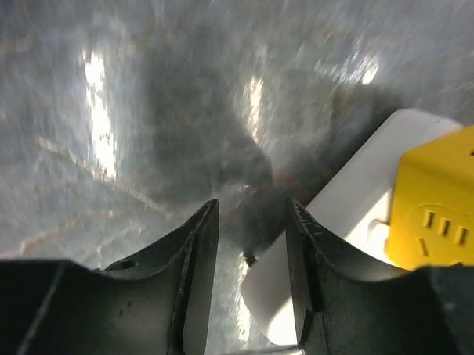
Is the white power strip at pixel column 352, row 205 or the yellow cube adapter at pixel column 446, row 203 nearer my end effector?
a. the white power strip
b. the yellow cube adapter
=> a. the white power strip
